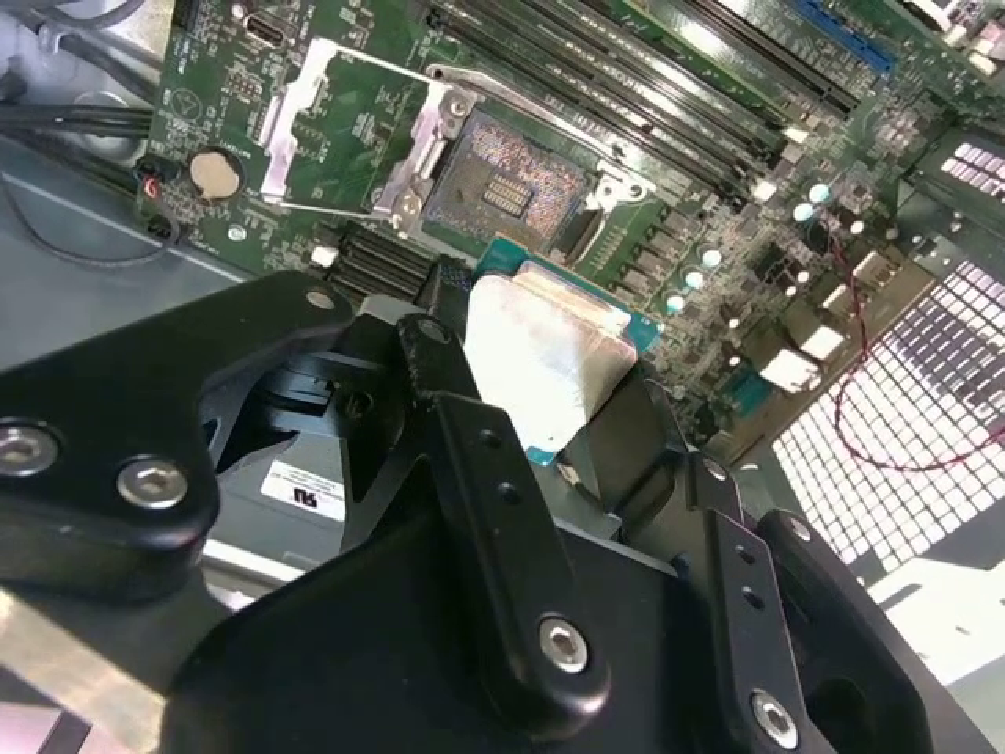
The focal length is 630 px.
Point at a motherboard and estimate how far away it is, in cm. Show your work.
Position in the image: (685, 153)
Edges: (181, 222), (894, 222)
Size in the image = 894 - 181 = 713 px
Actual size ≈ 31.5 cm
Distance from the camera = focal length * actual size / size in the image = 630 * 31.5 / 713 = 27.8 cm
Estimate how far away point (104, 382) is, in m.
0.068
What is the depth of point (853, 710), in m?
0.089
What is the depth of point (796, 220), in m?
0.263
